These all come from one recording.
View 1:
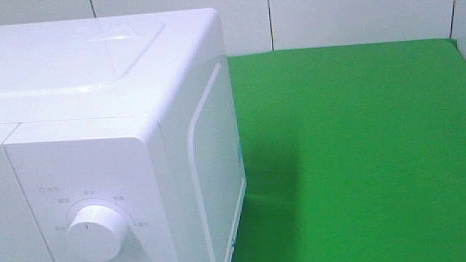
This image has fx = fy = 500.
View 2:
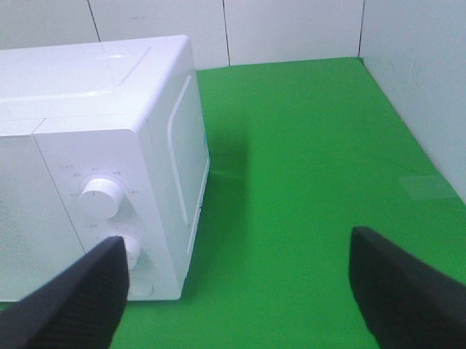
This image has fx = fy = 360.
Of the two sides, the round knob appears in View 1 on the left.
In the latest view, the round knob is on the left.
